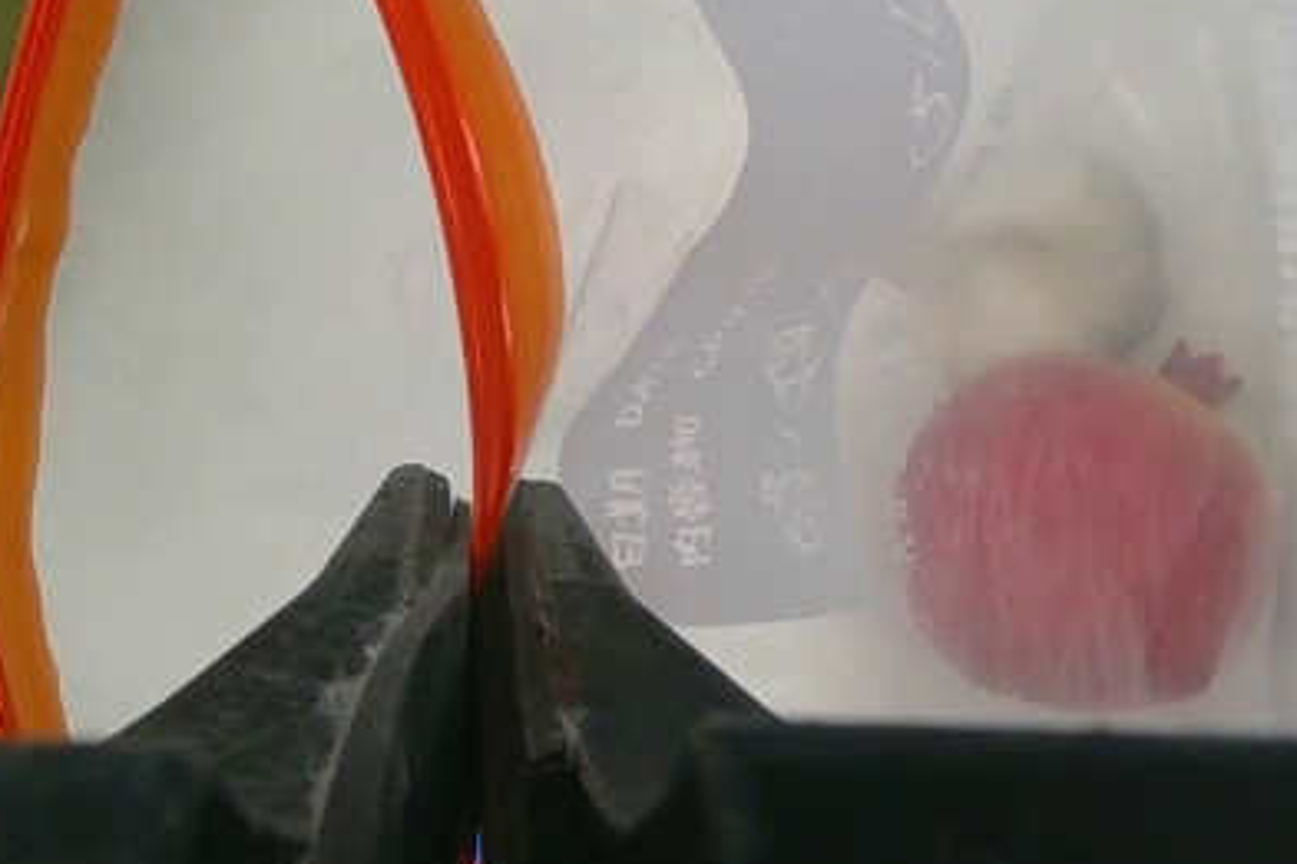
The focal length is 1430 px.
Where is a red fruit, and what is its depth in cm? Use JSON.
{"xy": [1090, 504], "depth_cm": 31.7}
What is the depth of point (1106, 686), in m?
0.32
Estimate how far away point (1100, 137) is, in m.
0.34
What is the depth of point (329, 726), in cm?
8.2
